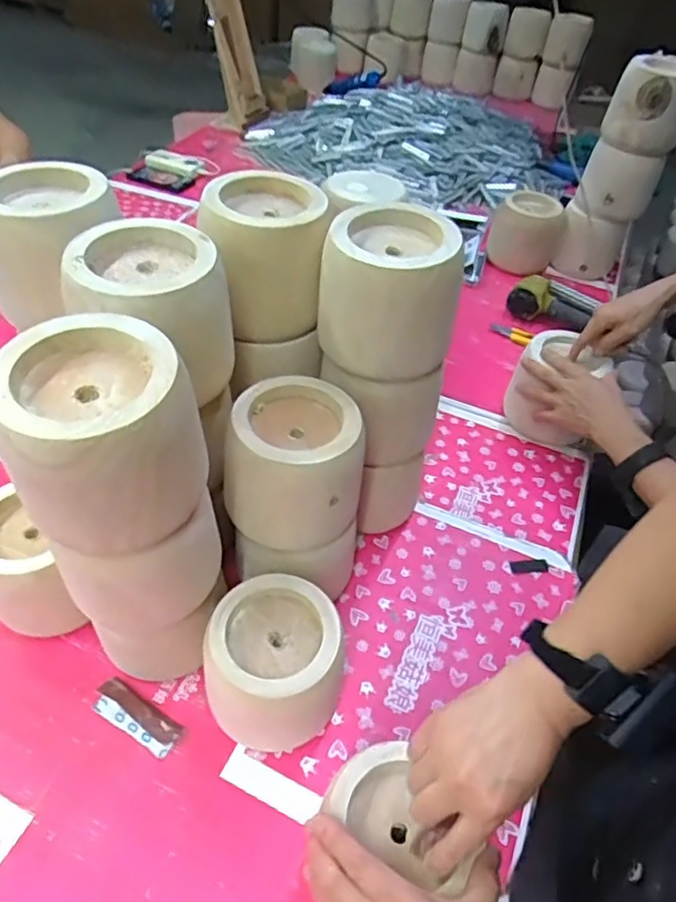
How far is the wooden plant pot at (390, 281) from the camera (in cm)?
59.5
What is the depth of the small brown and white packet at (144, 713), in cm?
61.4
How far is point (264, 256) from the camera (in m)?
0.565
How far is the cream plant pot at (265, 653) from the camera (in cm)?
60.4
